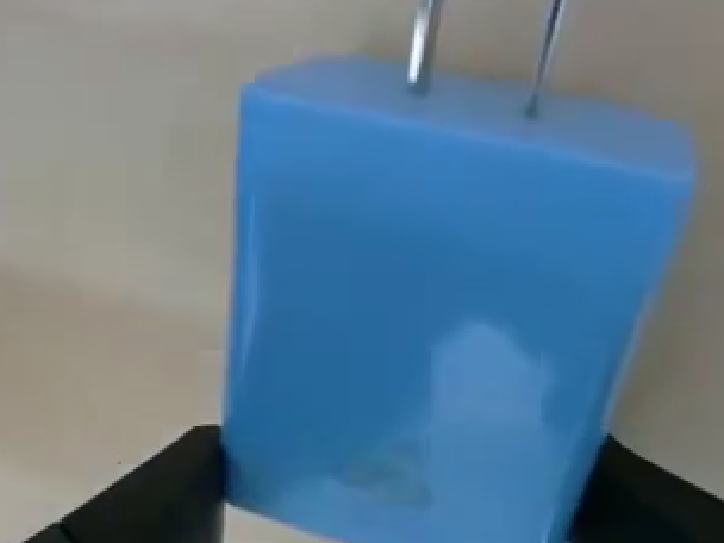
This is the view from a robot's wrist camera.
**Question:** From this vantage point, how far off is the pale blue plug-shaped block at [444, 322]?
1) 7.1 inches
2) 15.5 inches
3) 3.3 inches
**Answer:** 3)

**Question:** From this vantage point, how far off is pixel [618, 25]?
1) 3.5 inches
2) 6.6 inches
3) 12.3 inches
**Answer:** 1)

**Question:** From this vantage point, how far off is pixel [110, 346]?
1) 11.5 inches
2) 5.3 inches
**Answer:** 2)

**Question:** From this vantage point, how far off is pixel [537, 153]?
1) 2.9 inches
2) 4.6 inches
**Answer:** 1)

